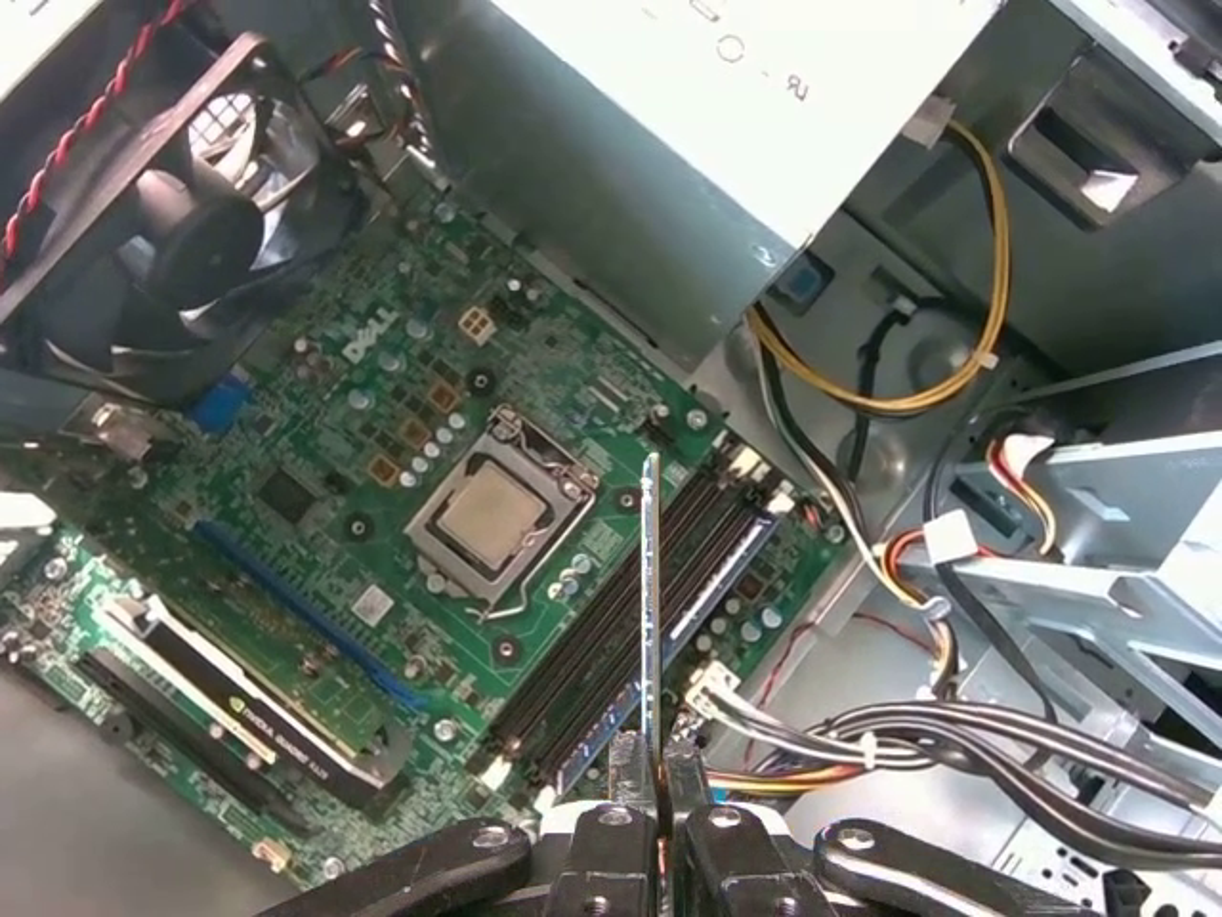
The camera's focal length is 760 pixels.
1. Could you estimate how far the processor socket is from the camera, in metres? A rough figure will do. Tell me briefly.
It's 0.30 meters away.
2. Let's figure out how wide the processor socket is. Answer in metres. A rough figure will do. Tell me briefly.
About 0.05 meters.
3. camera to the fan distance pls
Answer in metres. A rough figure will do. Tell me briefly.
Its depth is about 0.19 meters.
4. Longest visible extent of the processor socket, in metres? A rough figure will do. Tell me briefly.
Roughly 0.07 meters.
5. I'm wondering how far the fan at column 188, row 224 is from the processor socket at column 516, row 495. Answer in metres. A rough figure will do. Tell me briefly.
That's roughly 0.15 meters.
